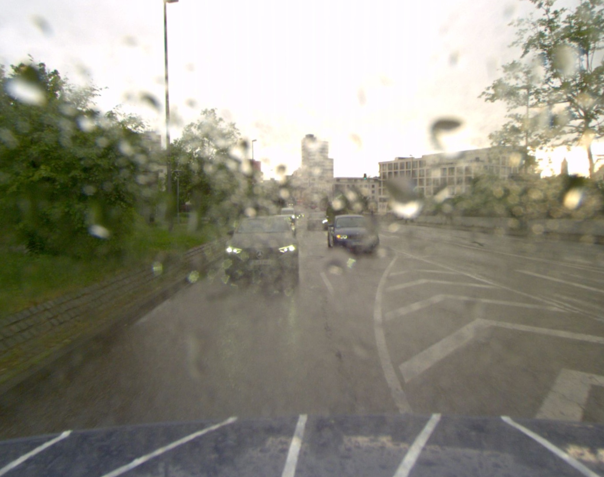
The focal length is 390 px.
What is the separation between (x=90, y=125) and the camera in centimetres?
803

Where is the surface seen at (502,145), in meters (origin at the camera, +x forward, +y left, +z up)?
(25.07, -12.89, 6.03)

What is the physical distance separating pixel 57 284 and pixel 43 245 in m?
1.93

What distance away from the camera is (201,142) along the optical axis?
167ft

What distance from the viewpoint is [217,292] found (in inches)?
338

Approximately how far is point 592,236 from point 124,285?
2387 centimetres

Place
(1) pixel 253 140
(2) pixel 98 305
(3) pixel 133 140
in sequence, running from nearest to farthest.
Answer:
(2) pixel 98 305 < (3) pixel 133 140 < (1) pixel 253 140

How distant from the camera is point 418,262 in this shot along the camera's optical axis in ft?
41.3

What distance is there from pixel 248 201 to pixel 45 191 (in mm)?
41591

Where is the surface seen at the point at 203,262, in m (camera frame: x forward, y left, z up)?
(12.62, 3.16, -0.73)

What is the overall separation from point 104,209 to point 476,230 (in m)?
29.2

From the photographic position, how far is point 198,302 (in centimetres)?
760

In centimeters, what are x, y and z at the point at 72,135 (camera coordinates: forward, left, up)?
(783, 460, 208)

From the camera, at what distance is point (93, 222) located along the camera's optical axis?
7617mm

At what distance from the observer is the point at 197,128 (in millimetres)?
51382

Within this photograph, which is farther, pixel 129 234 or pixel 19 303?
pixel 129 234

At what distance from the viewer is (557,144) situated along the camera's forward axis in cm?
2491

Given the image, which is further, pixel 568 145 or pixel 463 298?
pixel 568 145

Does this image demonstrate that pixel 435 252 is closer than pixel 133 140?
No

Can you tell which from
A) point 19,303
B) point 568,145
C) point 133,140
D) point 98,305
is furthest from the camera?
point 568,145

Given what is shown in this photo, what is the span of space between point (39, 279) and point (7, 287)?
58cm

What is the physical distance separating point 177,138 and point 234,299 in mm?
51040

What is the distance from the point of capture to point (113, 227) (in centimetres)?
783
